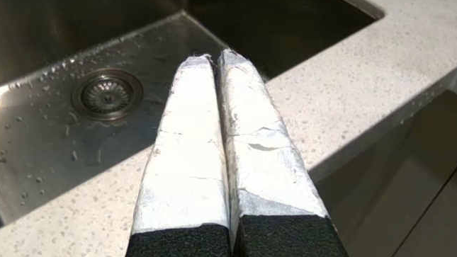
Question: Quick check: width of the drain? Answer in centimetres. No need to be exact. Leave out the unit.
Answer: 11

